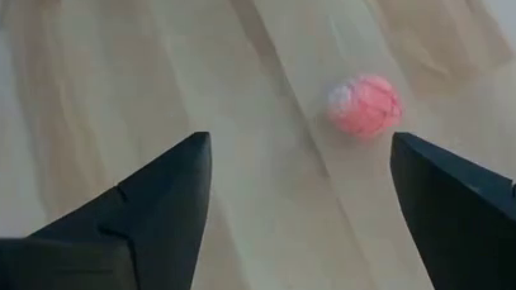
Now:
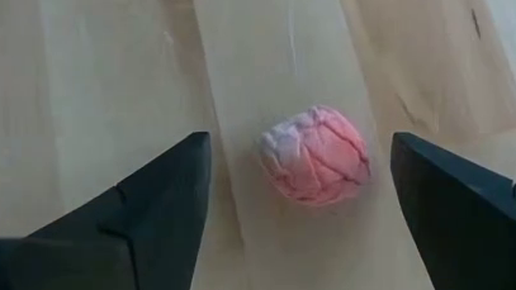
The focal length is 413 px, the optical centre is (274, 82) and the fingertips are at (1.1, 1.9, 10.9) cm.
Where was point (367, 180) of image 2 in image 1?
[399, 113]
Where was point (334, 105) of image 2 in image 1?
[371, 70]
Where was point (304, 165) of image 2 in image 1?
[357, 109]
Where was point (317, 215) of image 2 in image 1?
[370, 141]
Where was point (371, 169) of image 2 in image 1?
[400, 106]
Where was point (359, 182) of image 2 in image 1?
[394, 115]
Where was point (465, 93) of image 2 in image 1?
[465, 46]
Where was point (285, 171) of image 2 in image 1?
[345, 115]
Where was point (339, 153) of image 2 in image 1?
[378, 99]
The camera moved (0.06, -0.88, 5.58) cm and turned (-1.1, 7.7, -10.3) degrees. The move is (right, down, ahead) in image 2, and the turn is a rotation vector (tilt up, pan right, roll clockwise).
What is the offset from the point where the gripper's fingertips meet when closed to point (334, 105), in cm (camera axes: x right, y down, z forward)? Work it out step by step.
Match in image 1: (371, 70)
Lens distortion: small
Corrected for the turn = (371, 70) rotated by (1.1, -7.7, 10.3) degrees = (315, 75)
Shift in y = 75 - 105 = -30 px
Pixels from centre = 75 - 82 = -7 px
Depth = (focal length * move down - pixels from centre * move ahead) / shift = (413 * (-0.88) - (-7) * 5.58) / (-30) = (-363.44 - (-39.06)) / (-30) = -324.38 / (-30) = 10.8 cm
Right of the camera = (x - centre x) * depth / focal length = (334 - 274) * 10.8 / 413 = 1.6 cm
Down from the camera = (y - centre y) * depth / focal length = (105 - 82) * 10.8 / 413 = 0.6 cm
From the fingertips = (right, down, depth) - fingertips = (1.6, 0.6, 10.8) - (1.1, 1.9, 10.9) = (0.5, -1.3, -0.1) cm
Would the fingertips close on that exact spot? maybe
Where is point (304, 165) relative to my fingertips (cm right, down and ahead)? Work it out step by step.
Match in image 1: (357, 109)
Lens distortion: small
Corrected for the turn = (357, 109) rotated by (1.1, -7.7, 10.3) degrees = (295, 110)
Shift in y = 110 - 165 = -55 px
Pixels from centre = 110 - 82 = 28 px
Depth = (focal length * move down - pixels from centre * move ahead) / shift = (413 * (-0.88) - 28 * 5.58) / (-55) = (-363.44 - 156.24) / (-55) = -519.68 / (-55) = 9.4 cm
Right of the camera = (x - centre x) * depth / focal length = (304 - 274) * 9.4 / 413 = 0.7 cm
Down from the camera = (y - centre y) * depth / focal length = (165 - 82) * 9.4 / 413 = 1.9 cm
From the fingertips = (right, down, depth) - fingertips = (0.7, 1.9, 9.4) - (1.1, 1.9, 10.9) = (-0.4, 0.0, -1.5) cm
Would the fingertips close on that exact spot? yes
